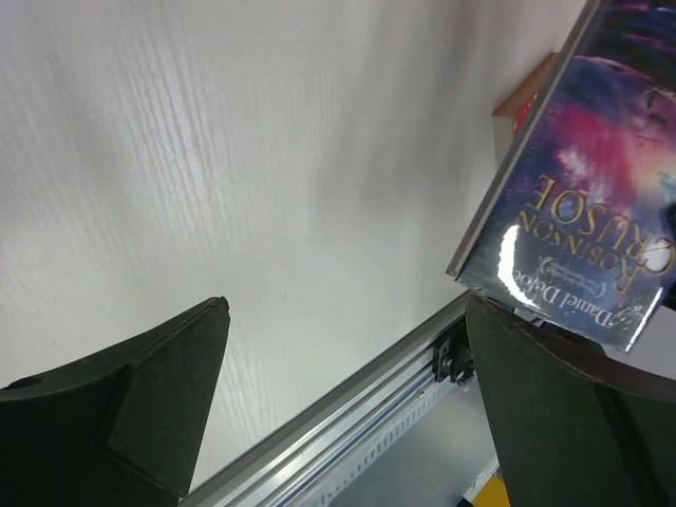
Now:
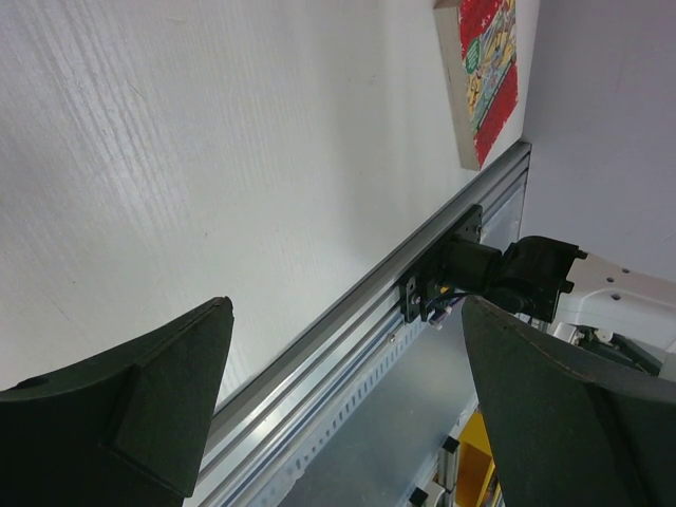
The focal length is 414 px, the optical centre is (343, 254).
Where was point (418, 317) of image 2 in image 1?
[448, 377]
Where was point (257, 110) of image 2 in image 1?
[335, 203]
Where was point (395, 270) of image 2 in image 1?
[432, 333]
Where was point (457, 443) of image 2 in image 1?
[471, 505]
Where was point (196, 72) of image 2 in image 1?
[296, 178]
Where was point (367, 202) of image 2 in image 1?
[414, 274]
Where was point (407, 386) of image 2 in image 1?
[429, 440]
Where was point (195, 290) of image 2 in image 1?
[266, 342]
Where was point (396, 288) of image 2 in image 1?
[430, 349]
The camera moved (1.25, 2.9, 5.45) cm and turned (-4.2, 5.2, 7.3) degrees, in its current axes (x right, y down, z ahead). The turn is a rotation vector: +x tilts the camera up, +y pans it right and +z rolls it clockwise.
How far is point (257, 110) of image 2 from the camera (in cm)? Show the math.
In image 1: (335, 203)
Lens distortion: small
With the camera's turn undone = (335, 203) rotated by (4.2, -5.2, -7.3) degrees = (288, 175)
Disparity in y = 175 - 110 = 65 px
Pixels from centre = 175 - 254 = -79 px
Depth = (focal length * move down - pixels from centre * move ahead) / disparity = (414 * 2.9 - (-79) * 5.45) / 65 = (1200.6 - (-430.55)) / 65 = 1631.15 / 65 = 25.1 cm
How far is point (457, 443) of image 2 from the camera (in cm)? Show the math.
In image 1: (471, 505)
Lens distortion: small
With the camera's turn undone = (471, 505) rotated by (4.2, -5.2, -7.3) degrees = (454, 445)
Disparity in x = 454 - 457 = -3 px, too small to triangulate
Depth by eye ~ 81.9 cm
